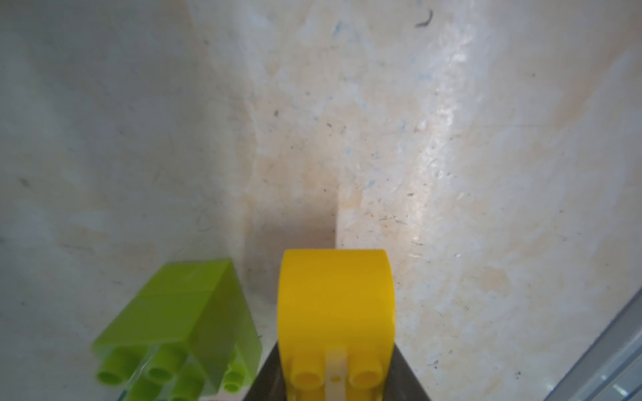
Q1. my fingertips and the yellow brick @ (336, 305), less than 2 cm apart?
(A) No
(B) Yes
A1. (A) No

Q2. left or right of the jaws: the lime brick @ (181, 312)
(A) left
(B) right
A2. (A) left

